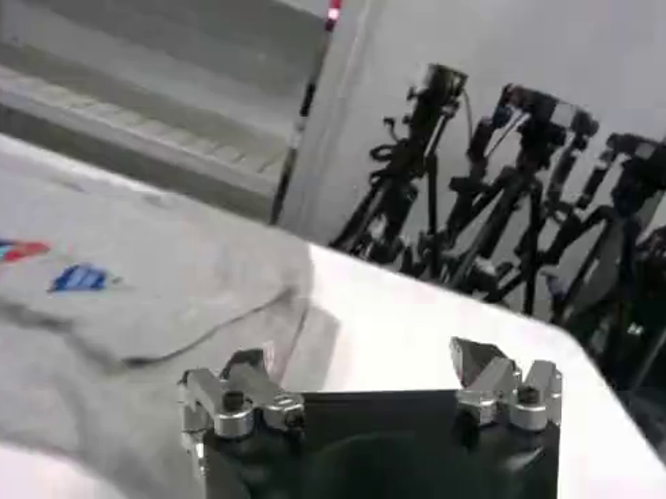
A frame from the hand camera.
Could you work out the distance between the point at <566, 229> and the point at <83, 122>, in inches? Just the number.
46.7
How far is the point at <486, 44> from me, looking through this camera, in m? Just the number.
1.318
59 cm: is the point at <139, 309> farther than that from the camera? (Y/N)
N
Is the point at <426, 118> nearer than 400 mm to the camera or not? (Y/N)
N
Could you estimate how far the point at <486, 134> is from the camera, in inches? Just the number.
38.6
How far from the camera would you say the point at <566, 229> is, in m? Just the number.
1.182
